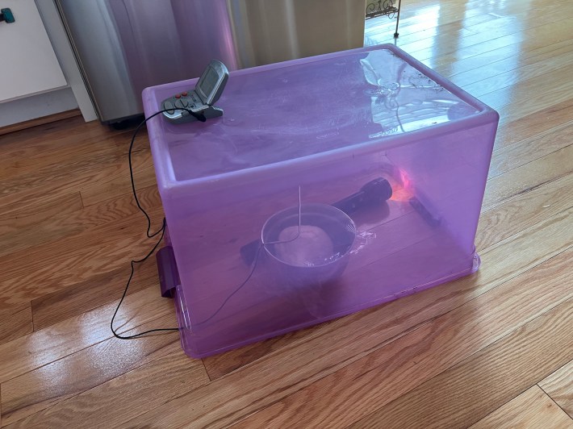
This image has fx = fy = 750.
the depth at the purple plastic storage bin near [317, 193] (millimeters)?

I'd estimate 1127 mm.

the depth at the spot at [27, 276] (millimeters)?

I'd estimate 1299 mm.

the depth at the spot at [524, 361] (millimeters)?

I'd estimate 1112 mm.

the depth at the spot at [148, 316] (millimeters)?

I'd estimate 1211 mm.

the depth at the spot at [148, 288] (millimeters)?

I'd estimate 1259 mm.

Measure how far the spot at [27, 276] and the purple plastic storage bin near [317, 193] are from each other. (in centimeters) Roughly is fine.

Somewhere around 54 cm.

